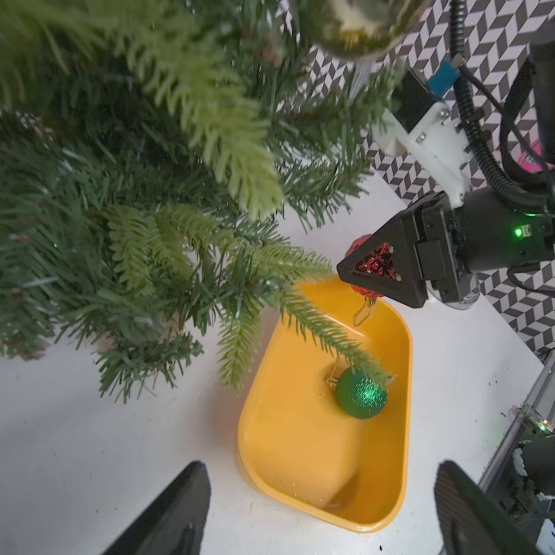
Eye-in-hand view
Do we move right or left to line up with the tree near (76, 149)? left
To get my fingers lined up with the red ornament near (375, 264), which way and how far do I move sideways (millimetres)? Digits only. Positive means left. -65
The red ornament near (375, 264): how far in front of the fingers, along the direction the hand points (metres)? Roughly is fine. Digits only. 0.17
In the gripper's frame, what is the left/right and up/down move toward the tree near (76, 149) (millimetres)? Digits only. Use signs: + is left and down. 80, -79
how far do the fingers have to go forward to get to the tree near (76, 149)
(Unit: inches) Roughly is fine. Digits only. 2
